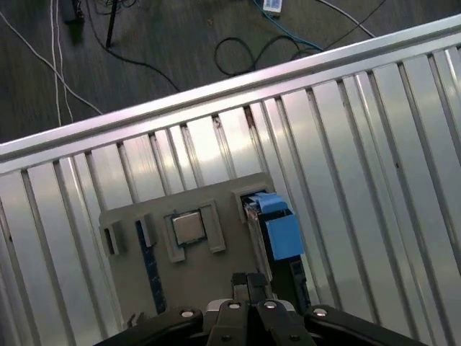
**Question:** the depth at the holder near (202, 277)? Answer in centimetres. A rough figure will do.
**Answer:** 33

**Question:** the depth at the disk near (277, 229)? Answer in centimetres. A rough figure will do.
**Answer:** 19

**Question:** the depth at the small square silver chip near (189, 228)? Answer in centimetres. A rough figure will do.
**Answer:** 32

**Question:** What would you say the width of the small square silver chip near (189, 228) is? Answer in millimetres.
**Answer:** 32

